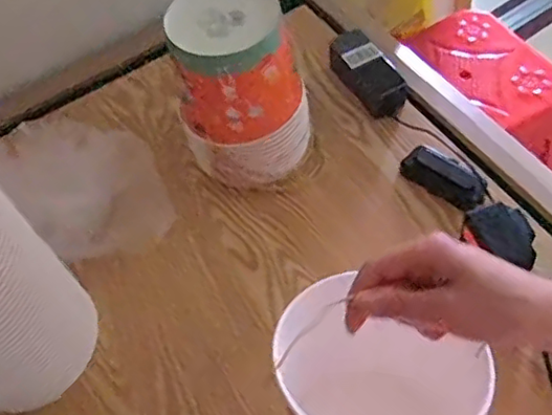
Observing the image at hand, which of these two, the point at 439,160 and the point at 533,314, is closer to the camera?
the point at 533,314

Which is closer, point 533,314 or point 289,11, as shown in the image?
point 533,314

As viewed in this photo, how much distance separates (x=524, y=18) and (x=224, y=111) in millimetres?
1741

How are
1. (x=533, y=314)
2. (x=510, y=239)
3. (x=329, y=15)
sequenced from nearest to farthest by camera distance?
1. (x=533, y=314)
2. (x=510, y=239)
3. (x=329, y=15)

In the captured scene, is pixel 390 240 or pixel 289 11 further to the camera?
pixel 289 11

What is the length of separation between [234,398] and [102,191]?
31.0 centimetres

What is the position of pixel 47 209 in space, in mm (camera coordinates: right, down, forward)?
(-282, 1, 778)

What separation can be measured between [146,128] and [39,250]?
0.924ft

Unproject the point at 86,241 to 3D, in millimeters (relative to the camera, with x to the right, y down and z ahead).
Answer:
(-236, 42, 784)

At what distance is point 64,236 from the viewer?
30.75 inches

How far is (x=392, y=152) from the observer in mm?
822

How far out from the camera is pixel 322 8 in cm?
98.8

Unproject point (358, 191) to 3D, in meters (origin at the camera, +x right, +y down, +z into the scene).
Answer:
(0.107, -0.021, 0.809)

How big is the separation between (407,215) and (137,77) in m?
0.47

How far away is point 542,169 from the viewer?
0.80 metres

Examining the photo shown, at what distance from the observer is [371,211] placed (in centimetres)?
79.3

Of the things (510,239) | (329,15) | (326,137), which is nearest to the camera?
(510,239)

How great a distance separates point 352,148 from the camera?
2.778 feet

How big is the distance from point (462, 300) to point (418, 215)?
0.42m

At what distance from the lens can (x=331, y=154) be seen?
0.85 m

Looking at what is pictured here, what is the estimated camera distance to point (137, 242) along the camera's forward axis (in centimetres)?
79.1

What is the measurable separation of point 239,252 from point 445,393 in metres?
0.31

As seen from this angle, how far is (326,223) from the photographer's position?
2.604 ft
